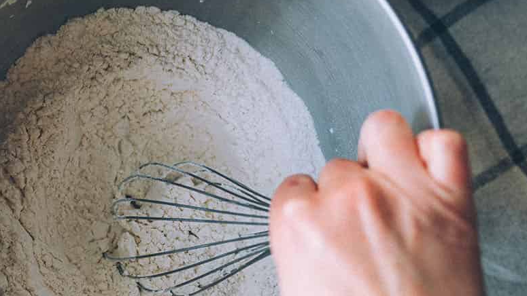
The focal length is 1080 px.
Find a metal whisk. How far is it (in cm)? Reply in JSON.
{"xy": [193, 215], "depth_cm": 47.8}
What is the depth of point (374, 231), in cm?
35.8
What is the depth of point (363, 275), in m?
0.357
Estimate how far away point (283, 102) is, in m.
0.473
